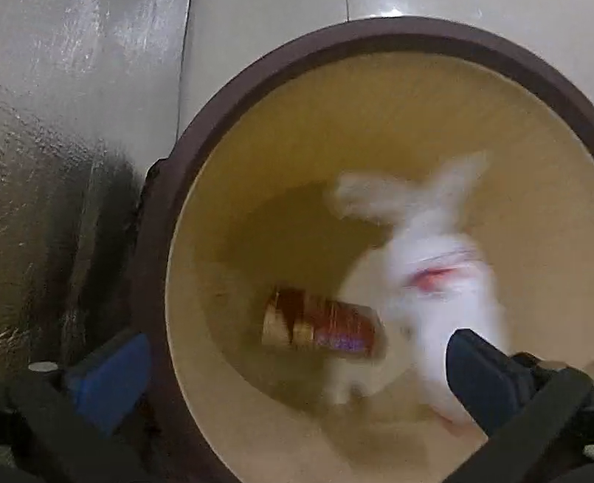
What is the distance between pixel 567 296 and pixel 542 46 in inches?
25.40

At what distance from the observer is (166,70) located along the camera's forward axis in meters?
0.584

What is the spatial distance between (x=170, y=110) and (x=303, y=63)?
1.433ft

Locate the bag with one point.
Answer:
[436, 270]

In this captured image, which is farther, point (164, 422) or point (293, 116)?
point (293, 116)

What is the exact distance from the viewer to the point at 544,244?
294mm

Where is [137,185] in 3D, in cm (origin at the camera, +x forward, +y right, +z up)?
(48.9, -14.6, 5.1)

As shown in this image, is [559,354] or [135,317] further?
[559,354]

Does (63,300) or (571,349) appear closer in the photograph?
(571,349)

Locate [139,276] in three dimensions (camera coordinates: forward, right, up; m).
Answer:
(0.203, -0.059, -0.014)

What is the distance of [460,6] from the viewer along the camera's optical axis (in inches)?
30.20

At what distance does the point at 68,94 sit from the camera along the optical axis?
0.301 meters

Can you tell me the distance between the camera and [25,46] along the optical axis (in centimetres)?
23.4

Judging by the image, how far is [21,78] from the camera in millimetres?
235

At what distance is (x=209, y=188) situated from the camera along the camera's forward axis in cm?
23.5

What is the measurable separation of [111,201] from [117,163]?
0.113ft

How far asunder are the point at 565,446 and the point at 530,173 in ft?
0.767

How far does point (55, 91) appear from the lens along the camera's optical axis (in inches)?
11.03
